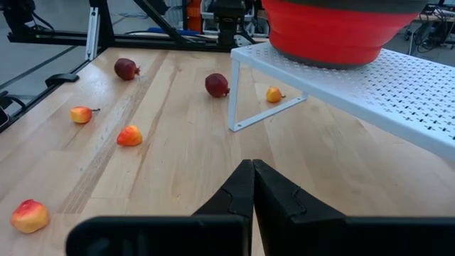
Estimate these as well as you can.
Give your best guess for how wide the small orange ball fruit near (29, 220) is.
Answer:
3.1 centimeters
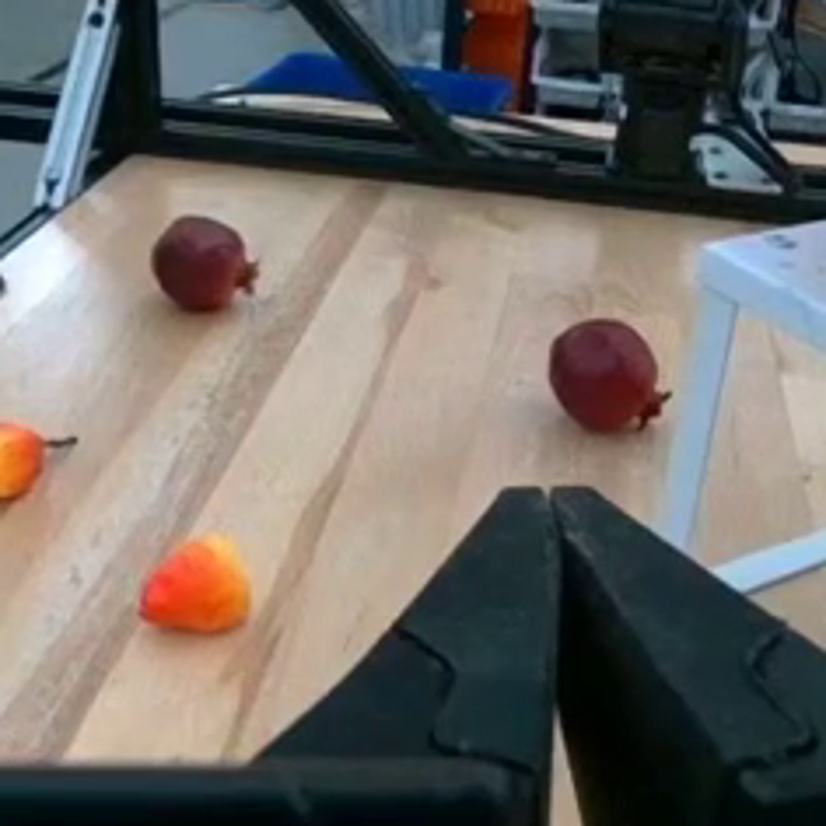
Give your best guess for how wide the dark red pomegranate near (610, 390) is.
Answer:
4.4 centimeters
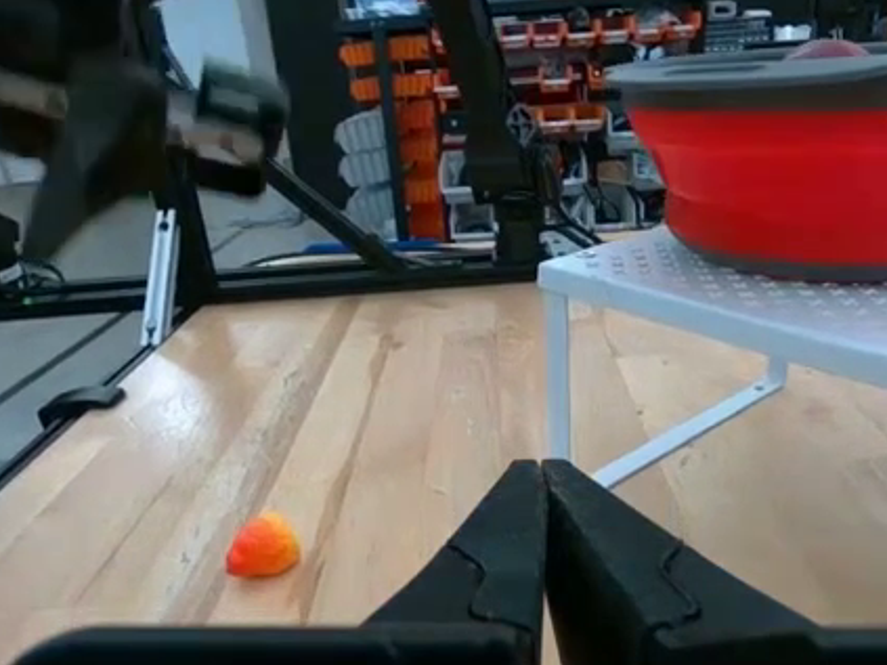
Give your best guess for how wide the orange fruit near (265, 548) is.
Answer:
3.3 centimeters
